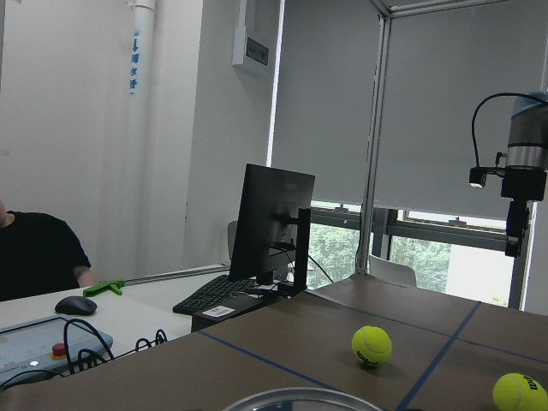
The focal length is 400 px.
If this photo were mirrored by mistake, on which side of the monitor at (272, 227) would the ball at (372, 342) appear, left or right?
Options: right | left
left
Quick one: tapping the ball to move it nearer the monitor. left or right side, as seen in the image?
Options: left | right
right
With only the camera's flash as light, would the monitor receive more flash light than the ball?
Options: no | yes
no
